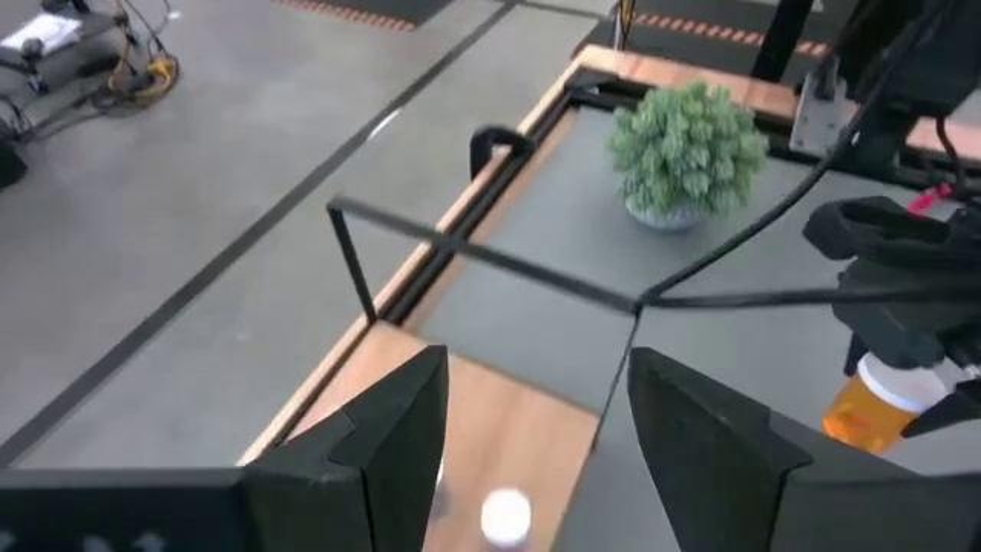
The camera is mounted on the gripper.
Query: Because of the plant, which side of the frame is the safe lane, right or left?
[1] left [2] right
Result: 1
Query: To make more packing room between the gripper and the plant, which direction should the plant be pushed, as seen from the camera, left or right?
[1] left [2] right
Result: 2
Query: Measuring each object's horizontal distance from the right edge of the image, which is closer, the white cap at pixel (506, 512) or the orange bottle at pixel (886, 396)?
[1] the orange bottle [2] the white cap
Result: 1
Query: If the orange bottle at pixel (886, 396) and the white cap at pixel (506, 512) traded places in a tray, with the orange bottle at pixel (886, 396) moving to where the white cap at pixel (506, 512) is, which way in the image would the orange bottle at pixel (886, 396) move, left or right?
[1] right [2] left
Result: 2
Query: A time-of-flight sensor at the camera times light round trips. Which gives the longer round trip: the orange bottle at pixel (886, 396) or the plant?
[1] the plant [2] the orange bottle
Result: 1
